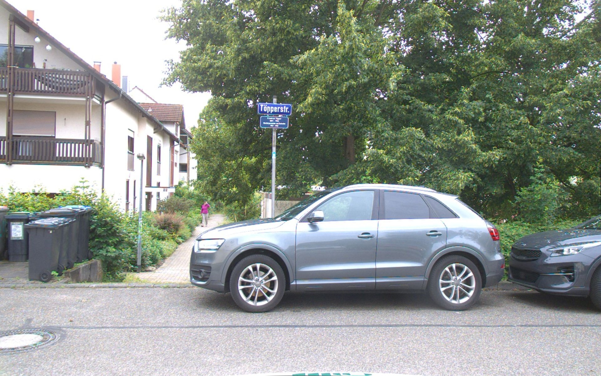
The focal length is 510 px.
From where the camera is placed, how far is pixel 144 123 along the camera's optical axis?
31685 millimetres

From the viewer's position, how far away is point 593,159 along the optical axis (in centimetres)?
1152

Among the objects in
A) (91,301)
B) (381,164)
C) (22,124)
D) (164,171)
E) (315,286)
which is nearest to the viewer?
(315,286)

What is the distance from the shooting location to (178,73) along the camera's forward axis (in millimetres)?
11228

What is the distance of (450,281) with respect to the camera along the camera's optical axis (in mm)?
6504

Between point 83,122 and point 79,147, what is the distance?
42.9 inches

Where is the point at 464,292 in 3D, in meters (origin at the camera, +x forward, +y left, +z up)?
(6.64, -2.09, -1.34)

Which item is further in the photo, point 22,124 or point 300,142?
point 22,124

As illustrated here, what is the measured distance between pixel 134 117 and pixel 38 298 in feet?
80.6

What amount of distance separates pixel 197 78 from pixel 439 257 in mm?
7202

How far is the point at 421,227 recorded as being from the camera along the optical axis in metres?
6.52

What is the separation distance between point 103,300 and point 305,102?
5353mm

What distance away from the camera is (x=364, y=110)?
9549 mm

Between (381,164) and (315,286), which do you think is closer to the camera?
(315,286)

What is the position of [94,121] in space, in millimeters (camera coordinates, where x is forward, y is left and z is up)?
(22928, 9582, 2758)

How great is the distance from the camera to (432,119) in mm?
11026

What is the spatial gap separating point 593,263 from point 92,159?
19827 mm

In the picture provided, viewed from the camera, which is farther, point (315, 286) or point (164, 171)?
point (164, 171)

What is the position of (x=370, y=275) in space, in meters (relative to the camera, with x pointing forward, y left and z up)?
(6.39, -0.82, -1.09)

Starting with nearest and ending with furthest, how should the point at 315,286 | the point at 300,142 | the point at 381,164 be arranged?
1. the point at 315,286
2. the point at 381,164
3. the point at 300,142

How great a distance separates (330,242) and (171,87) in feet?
24.7

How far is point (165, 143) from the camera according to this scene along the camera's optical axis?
141 feet

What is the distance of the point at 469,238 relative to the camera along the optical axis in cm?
659
